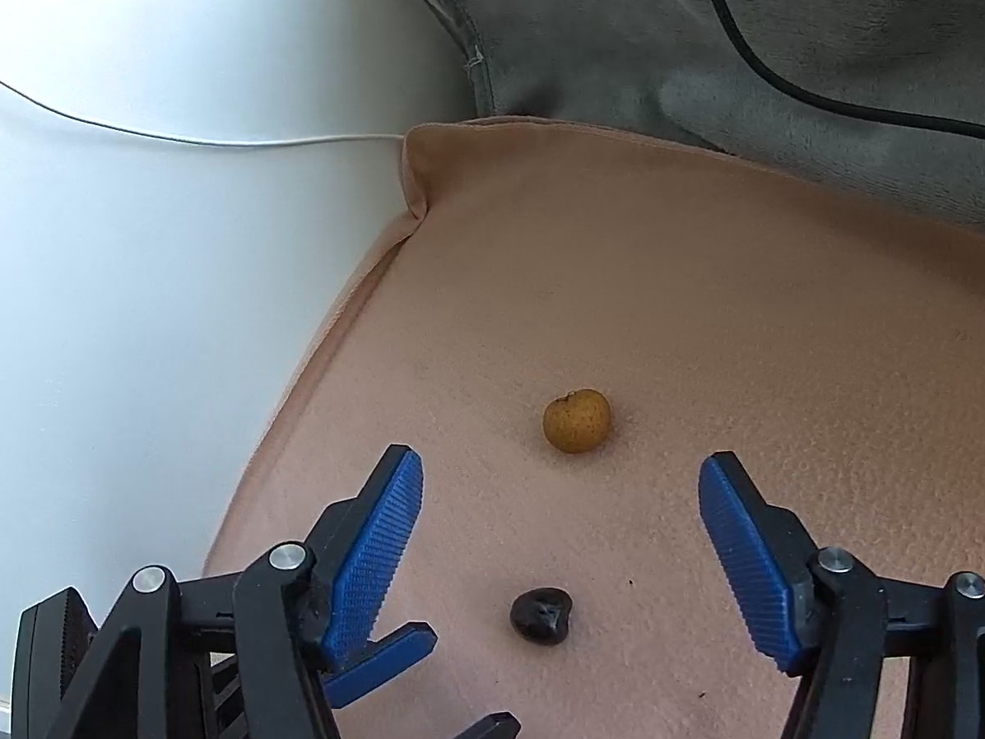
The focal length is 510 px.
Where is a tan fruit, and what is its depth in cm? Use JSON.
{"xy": [576, 422], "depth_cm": 19.4}
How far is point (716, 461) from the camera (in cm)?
10.9
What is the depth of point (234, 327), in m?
0.25
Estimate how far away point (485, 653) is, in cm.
18.0
